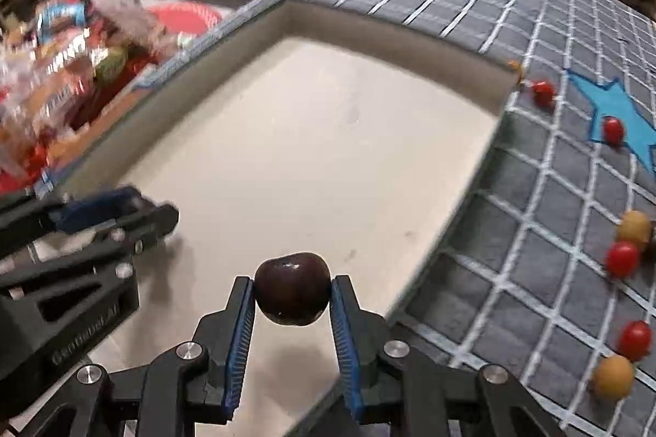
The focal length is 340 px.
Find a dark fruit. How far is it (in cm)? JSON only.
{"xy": [291, 287], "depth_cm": 11.4}
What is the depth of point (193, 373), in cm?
7.1
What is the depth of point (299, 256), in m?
0.12
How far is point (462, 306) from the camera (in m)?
0.14
